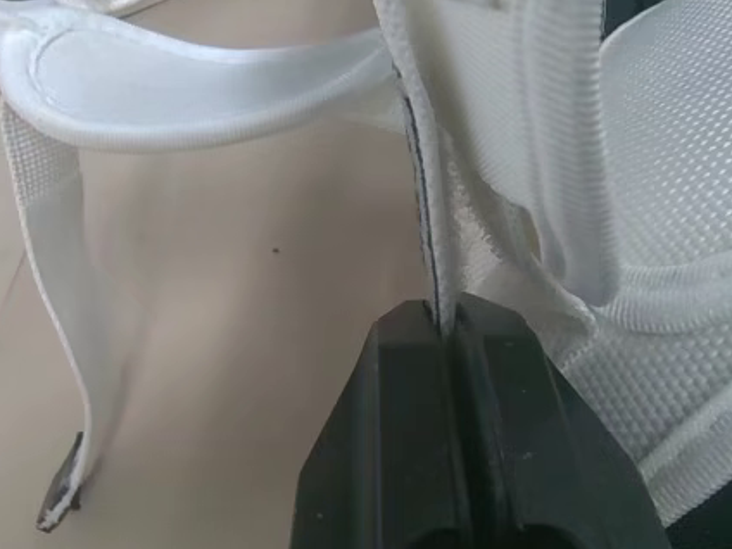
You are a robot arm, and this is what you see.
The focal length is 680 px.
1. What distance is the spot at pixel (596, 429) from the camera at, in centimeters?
It's 6.3 centimeters away.
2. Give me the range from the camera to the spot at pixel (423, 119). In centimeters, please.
That's 7.7 centimeters.
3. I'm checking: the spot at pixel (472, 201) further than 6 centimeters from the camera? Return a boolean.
True
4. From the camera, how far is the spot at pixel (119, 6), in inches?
Somewhere near 11.5 inches.
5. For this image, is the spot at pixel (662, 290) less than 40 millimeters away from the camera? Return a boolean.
False
